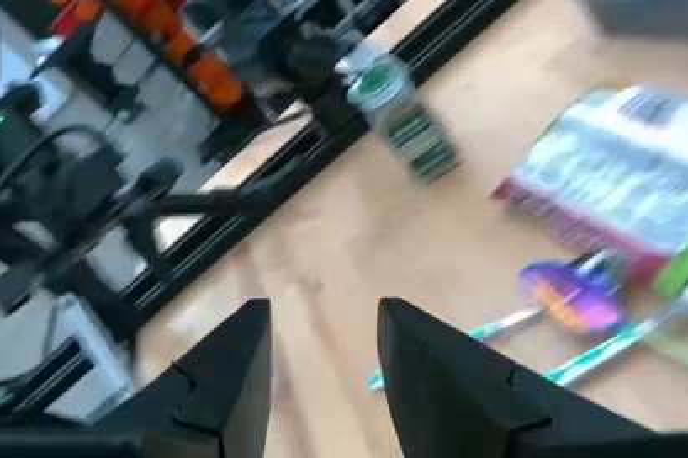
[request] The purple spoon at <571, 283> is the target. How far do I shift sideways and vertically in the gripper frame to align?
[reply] Shift 16.1 centimeters right and 8.4 centimeters down.
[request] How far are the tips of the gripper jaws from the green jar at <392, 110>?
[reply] 35.5 centimeters from the fingertips.
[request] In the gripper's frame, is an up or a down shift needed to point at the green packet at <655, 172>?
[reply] The gripper should go down.
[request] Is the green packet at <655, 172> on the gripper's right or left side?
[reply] I'd say right.
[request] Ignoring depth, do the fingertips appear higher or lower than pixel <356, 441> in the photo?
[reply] In the photo, the fingertips appear higher than pixel <356, 441>.
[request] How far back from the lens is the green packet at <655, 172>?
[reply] It's roughly 31.6 centimeters from the lens.
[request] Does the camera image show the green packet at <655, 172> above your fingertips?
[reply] Yes.
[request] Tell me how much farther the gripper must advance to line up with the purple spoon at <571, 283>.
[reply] 18.2 centimeters ahead.
